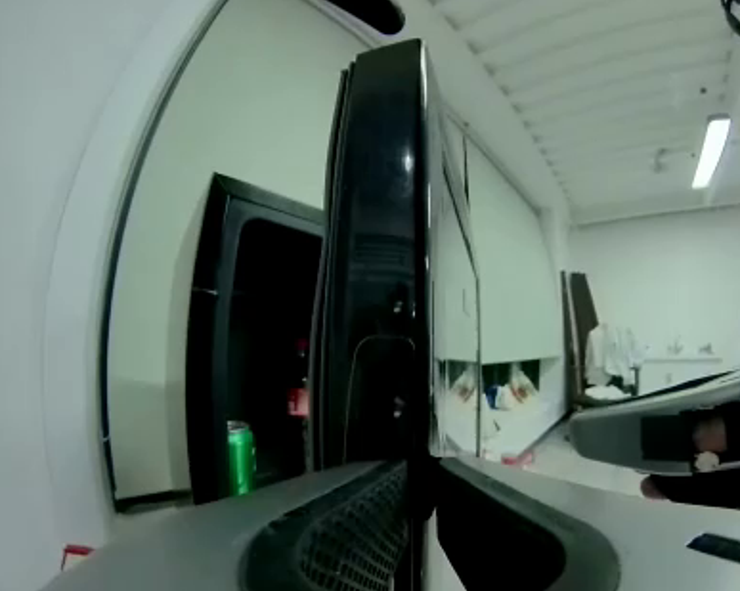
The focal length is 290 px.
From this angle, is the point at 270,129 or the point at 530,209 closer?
the point at 270,129

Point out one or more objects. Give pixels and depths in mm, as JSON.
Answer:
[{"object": "open fridge door", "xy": [381, 268], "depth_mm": 107}]

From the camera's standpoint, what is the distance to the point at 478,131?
2147 millimetres

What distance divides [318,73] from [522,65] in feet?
5.219

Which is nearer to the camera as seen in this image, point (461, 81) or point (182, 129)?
point (182, 129)

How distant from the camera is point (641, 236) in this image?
8.806 feet

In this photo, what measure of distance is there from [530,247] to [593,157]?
1241 mm

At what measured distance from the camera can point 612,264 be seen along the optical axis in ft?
9.494

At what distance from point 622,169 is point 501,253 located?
6.616ft

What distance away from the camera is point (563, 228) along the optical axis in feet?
10.661

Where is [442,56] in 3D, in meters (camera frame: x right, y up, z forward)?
(0.434, 1.635, 1.627)

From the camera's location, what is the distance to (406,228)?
0.354 ft

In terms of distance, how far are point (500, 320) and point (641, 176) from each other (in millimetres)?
2747

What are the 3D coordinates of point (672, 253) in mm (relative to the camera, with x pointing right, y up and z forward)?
(3639, 611, 2405)

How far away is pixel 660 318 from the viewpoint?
2.411 meters

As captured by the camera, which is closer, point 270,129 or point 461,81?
point 270,129

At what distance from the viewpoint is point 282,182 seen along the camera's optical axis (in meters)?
1.053

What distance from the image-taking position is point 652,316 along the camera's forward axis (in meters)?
2.473
